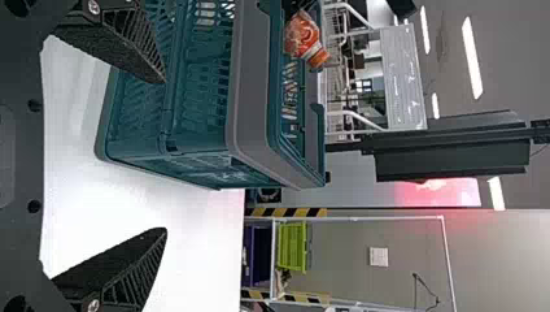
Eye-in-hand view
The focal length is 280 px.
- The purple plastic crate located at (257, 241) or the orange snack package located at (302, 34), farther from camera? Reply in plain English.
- the purple plastic crate
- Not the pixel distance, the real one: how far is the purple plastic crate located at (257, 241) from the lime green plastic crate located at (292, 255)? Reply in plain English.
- I'd say 0.286 m.
